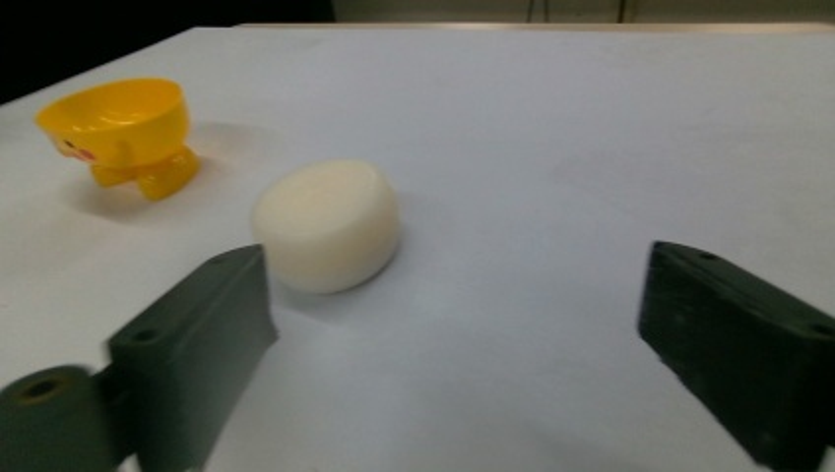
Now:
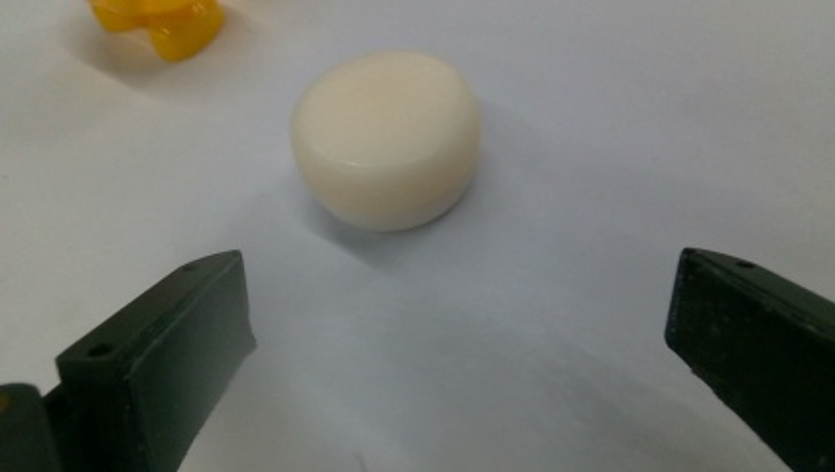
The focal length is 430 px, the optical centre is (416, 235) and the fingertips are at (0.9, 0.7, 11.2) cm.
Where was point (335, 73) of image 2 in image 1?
[284, 180]
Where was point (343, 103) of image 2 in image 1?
[290, 198]
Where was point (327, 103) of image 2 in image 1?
[278, 200]
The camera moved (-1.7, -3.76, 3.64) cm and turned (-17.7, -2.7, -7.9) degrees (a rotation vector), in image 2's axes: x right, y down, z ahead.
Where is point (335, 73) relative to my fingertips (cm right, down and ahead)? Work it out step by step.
Match in image 1: (284, 180)
Lens distortion: small
Corrected for the turn = (284, 180) rotated by (17.7, 2.7, 7.9) degrees = (313, 18)
Shift in y = 18 - 73 = -55 px
Pixels from centre = 18 - 235 = -217 px
Depth = (focal length * move down - pixels from centre * move ahead) / shift = (430 * (-3.76) - (-217) * 3.64) / (-55) = (-1616.8 - (-789.88)) / (-55) = -826.92 / (-55) = 15.0 cm
Right of the camera = (x - centre x) * depth / focal length = (335 - 416) * 15.0 / 430 = -2.8 cm
Down from the camera = (y - centre y) * depth / focal length = (73 - 235) * 15.0 / 430 = -5.7 cm
Offset = (right, down, depth) - fingertips = (-2.8, -5.7, 15.0) - (0.9, 0.7, 11.2) = (-3.7, -6.4, 3.8) cm
Between the fingers? no
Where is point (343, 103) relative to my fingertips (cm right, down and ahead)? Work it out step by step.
Match in image 1: (290, 198)
Lens distortion: small
Corrected for the turn = (290, 198) rotated by (17.7, 2.7, 7.9) degrees = (318, 40)
Shift in y = 40 - 103 = -63 px
Pixels from centre = 40 - 235 = -195 px
Depth = (focal length * move down - pixels from centre * move ahead) / shift = (430 * (-3.76) - (-195) * 3.64) / (-63) = (-1616.8 - (-709.8)) / (-63) = -907 / (-63) = 14.4 cm
Right of the camera = (x - centre x) * depth / focal length = (343 - 416) * 14.4 / 430 = -2.4 cm
Down from the camera = (y - centre y) * depth / focal length = (103 - 235) * 14.4 / 430 = -4.4 cm
Offset = (right, down, depth) - fingertips = (-2.4, -4.4, 14.4) - (0.9, 0.7, 11.2) = (-3.3, -5.1, 3.2) cm
Between the fingers? no
